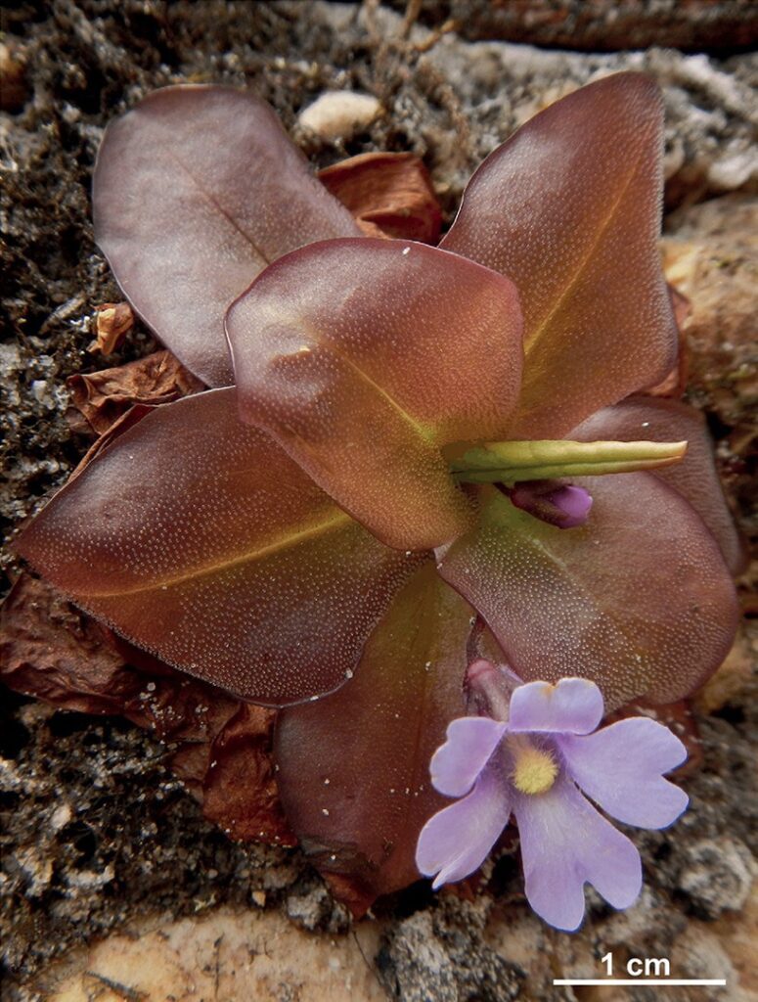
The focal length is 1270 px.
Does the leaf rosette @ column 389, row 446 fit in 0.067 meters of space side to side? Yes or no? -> yes
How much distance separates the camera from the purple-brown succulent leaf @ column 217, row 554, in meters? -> Looks like 0.076 meters.
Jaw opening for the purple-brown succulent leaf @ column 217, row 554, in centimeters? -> It measures about 1.5 centimeters.
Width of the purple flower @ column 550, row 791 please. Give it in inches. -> Somewhere near 0.5 inches.
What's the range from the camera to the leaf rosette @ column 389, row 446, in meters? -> The camera is 0.075 meters from the leaf rosette @ column 389, row 446.
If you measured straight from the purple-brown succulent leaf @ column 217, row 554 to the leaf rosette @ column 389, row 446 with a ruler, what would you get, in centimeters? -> ~1.2 centimeters
